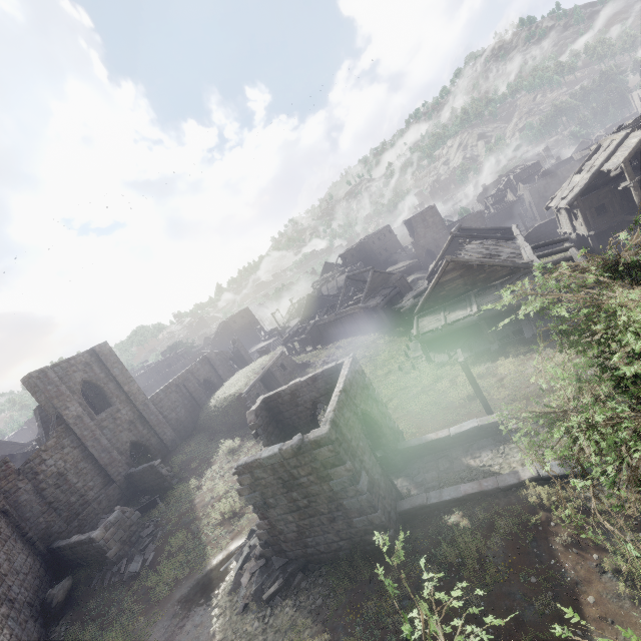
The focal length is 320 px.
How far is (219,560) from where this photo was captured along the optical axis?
49.1 feet

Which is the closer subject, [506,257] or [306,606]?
[306,606]

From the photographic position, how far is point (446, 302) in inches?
977

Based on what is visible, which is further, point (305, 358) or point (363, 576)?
point (305, 358)

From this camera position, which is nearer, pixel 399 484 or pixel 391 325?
pixel 399 484

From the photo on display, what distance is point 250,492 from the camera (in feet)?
38.4

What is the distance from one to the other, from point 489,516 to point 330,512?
16.5 feet

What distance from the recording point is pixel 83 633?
1381 centimetres

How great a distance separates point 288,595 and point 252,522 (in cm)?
560

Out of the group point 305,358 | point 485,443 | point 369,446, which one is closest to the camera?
point 369,446

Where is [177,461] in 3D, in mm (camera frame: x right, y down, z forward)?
(-11035, 10881, 24781)

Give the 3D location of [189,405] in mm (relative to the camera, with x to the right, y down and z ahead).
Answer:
(-12821, 8301, 31438)

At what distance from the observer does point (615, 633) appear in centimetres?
648

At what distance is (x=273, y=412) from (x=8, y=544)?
48.9 ft

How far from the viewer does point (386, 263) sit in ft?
223

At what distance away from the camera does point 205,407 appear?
29.3 metres

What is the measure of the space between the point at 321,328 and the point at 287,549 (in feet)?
106

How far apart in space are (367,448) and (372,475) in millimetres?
964

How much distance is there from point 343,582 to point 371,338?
25767 millimetres

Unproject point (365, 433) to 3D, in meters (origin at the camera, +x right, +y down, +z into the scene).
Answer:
(1.73, 4.37, 12.44)

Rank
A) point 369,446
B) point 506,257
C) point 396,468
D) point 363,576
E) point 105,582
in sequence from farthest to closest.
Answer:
point 506,257, point 105,582, point 396,468, point 369,446, point 363,576

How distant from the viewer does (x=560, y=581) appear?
24.9 ft

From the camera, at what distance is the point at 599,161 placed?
2633 cm
